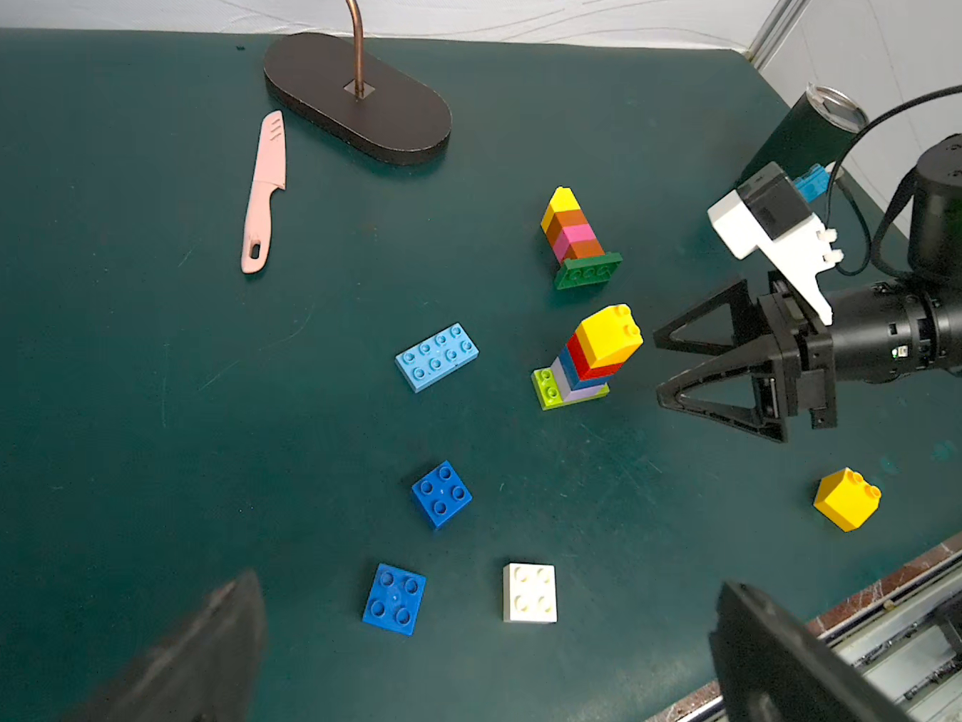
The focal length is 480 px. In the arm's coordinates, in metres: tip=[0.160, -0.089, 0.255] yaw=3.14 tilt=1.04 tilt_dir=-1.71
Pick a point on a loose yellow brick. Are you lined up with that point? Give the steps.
Loose yellow brick: pixel (848, 499)
Spot straight below the gripper: (402, 647)
Error right in the picture: about 0.357 m
Error up in the picture: about 0.097 m
Picture right, in the arm's axes = (cos(yaw), sin(yaw)) = (cos(3.14), sin(3.14)) = (-1.000, 0.002)
Picture up, in the arm's axes = (-sin(yaw), cos(yaw)) = (-0.002, -1.000)
Move = error right * picture right + error up * picture up = 0.357 * (-1.000, 0.002) + 0.097 * (-0.002, -1.000) = (-0.357, -0.096) m
Target = tip + move = (0.160, -0.089) + (-0.357, -0.096) = (-0.197, -0.185) m
Distance to move = sqrt((-0.357)^2 + (-0.096)^2) = 0.370 m
Lined up (within 0.02 m)? 0.370 >= 0.02, so no
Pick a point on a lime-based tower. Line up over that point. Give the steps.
Lime-based tower: pixel (591, 364)
Spot straight below the gripper: (402, 647)
Error right in the picture: about 0.117 m
Error up in the picture: about 0.163 m
Picture right, in the arm's axes = (cos(yaw), sin(yaw)) = (cos(3.14), sin(3.14)) = (-1.000, 0.002)
Picture up, in the arm's axes = (-sin(yaw), cos(yaw)) = (-0.002, -1.000)
Move = error right * picture right + error up * picture up = 0.117 * (-1.000, 0.002) + 0.163 * (-0.002, -1.000) = (-0.117, -0.163) m
Target = tip + move = (0.160, -0.089) + (-0.117, -0.163) = (0.043, -0.252) m
Distance to move = sqrt((-0.117)^2 + (-0.163)^2) = 0.201 m
Lined up before the move (within 0.02 m)? 0.201 >= 0.02, so no
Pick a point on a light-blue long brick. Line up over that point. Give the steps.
Light-blue long brick: pixel (437, 356)
Spot straight below the gripper: (402, 647)
Error right in the picture: about 0.011 m
Error up in the picture: about 0.193 m
Picture right, in the arm's axes = (cos(yaw), sin(yaw)) = (cos(3.14), sin(3.14)) = (-1.000, 0.002)
Picture up, in the arm's axes = (-sin(yaw), cos(yaw)) = (-0.002, -1.000)
Move = error right * picture right + error up * picture up = 0.011 * (-1.000, 0.002) + 0.193 * (-0.002, -1.000) = (-0.011, -0.193) m
Target = tip + move = (0.160, -0.089) + (-0.011, -0.193) = (0.149, -0.282) m
Distance to move = sqrt((-0.011)^2 + (-0.193)^2) = 0.193 m
Lined up before the move (within 0.02 m)? 0.193 >= 0.02, so no
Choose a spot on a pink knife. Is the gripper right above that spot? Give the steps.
Pink knife: pixel (264, 191)
Spot straight below the gripper: (402, 647)
Error right in the picture: about -0.157 m
Error up in the picture: about 0.341 m
Picture right, in the arm's axes = (cos(yaw), sin(yaw)) = (cos(3.14), sin(3.14)) = (-1.000, 0.002)
Picture up, in the arm's axes = (-sin(yaw), cos(yaw)) = (-0.002, -1.000)
Move = error right * picture right + error up * picture up = -0.157 * (-1.000, 0.002) + 0.341 * (-0.002, -1.000) = (0.156, -0.341) m
Target = tip + move = (0.160, -0.089) + (0.156, -0.341) = (0.316, -0.430) m
Distance to move = sqrt(0.156^2 + (-0.341)^2) = 0.375 m
Lined up (within 0.02 m)? 0.375 >= 0.02, so no
